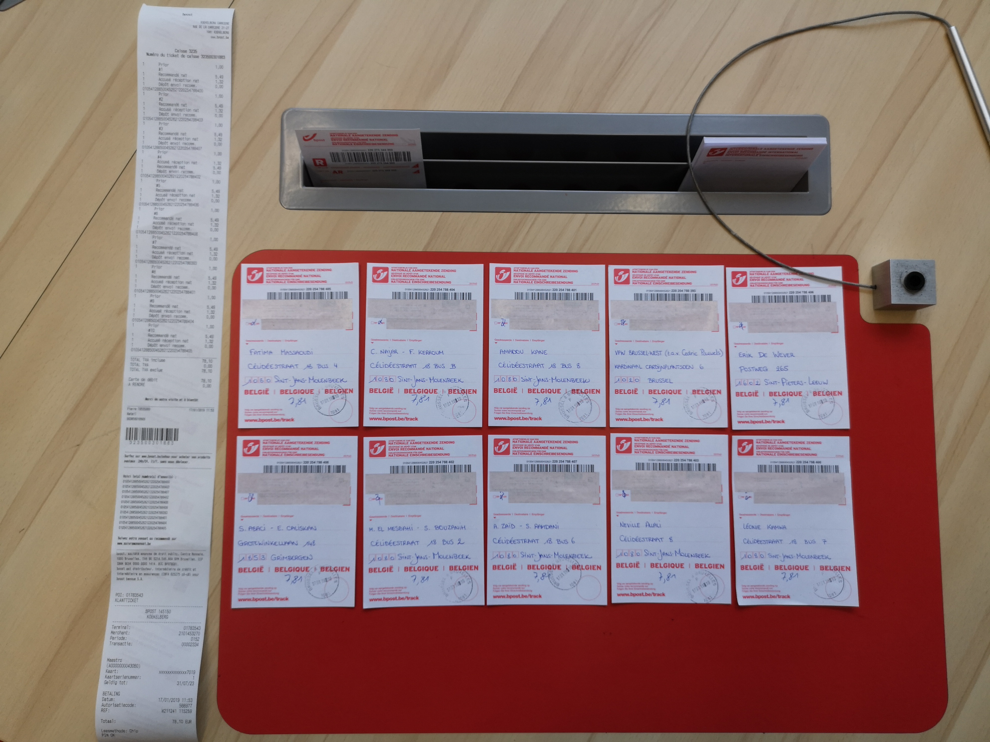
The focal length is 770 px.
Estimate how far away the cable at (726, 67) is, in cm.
70.9
